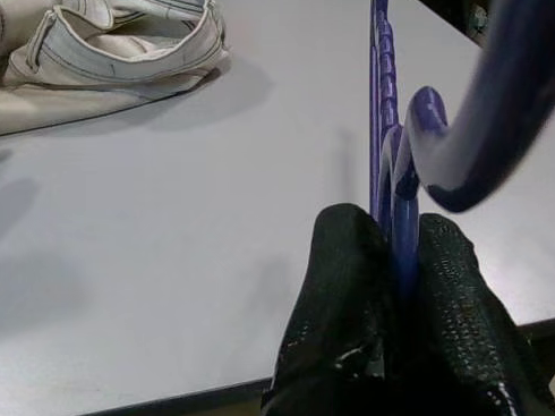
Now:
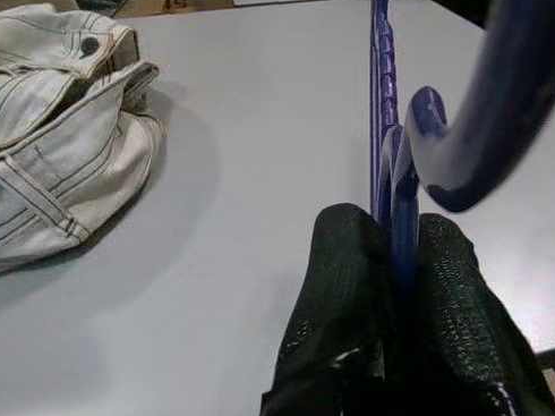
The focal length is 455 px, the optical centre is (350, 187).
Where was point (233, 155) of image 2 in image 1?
[182, 129]
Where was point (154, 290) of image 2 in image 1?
[82, 259]
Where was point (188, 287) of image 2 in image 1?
[117, 257]
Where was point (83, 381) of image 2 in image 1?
out of view
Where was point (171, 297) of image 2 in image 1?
[98, 267]
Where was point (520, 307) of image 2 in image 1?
hidden
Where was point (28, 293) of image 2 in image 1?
out of view
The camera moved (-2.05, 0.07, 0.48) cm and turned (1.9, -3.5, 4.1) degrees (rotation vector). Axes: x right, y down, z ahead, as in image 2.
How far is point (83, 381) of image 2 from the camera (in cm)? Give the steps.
In image 1: out of view, so can't triangulate
Estimated depth ~ 20.6 cm
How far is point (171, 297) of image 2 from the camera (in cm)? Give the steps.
In image 1: (98, 267)
Lens distortion: small
Without the rotation = (98, 267) rotated by (-1.9, 3.5, -4.1) degrees = (138, 296)
Disparity in x = 138 - 171 = -33 px
Pixels from centre = 138 - 350 = -212 px
Depth = (focal length * move right - pixels from centre * move ahead) / disparity = (455 * (-2.05) - (-212) * 0.48) / (-33) = (-932.75 - (-101.76)) / (-33) = -830.99 / (-33) = 25.2 cm
